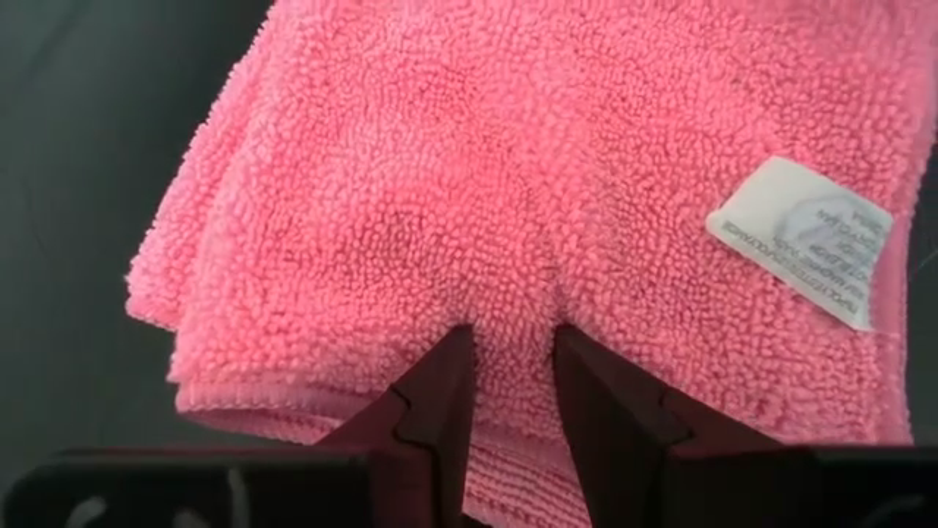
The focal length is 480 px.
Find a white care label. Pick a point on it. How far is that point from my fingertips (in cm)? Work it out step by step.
Where the fingertips would meet: pixel (516, 351), depth ≈ 11.0 cm
White care label: pixel (805, 236), depth ≈ 10.5 cm
Forward = object depth - fingertip depth = 10.5 - 11.0 = -0.5 cm
Right of the fingertips ≈ 6.4 cm
Down from the fingertips ≈ -2.6 cm
Distance = √(forward² + right² + down²) = √((-0.5)² + 6.4² + (-2.6)²) = 6.9 cm
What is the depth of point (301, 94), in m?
0.11
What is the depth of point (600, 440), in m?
0.08
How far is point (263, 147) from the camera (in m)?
0.11
